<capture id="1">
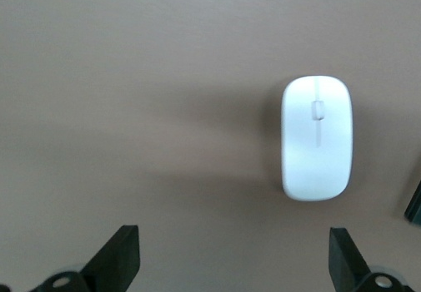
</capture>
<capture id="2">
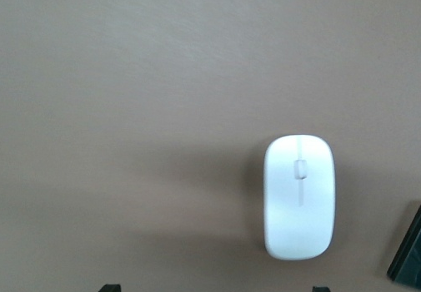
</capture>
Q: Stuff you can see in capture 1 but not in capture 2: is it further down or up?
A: down
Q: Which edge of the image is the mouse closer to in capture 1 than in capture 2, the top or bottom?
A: top
